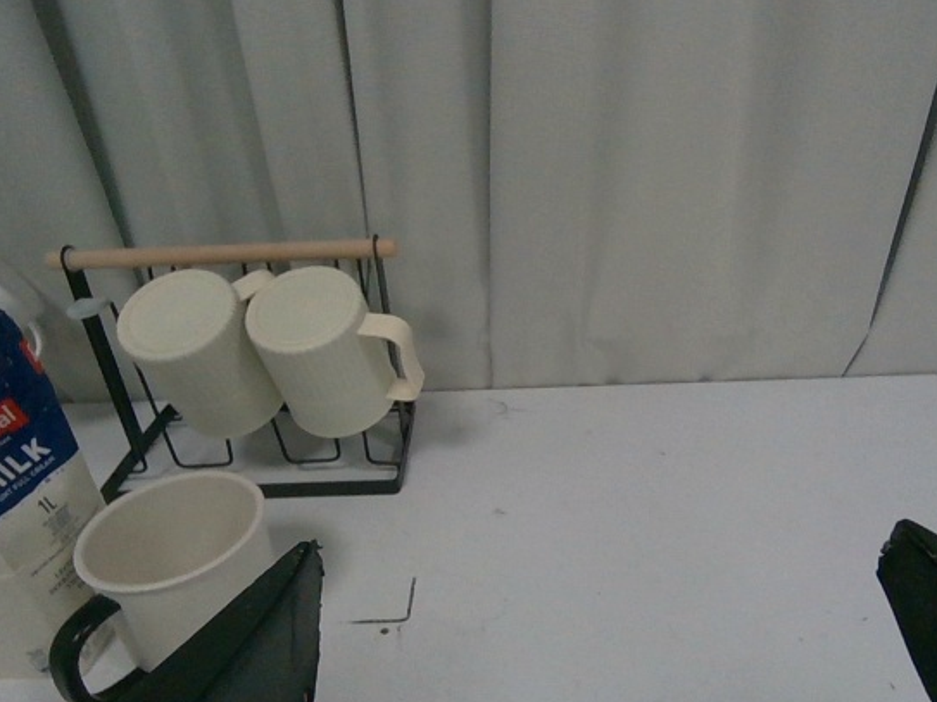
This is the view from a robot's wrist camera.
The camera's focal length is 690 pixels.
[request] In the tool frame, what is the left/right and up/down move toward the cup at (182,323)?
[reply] It's 0.220 m to the left and 0.108 m down.
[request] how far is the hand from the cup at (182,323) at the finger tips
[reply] 0.400 m, roughly.
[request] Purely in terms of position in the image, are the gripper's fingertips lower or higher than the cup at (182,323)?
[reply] In the image, the gripper's fingertips appear lower than the cup at (182,323).
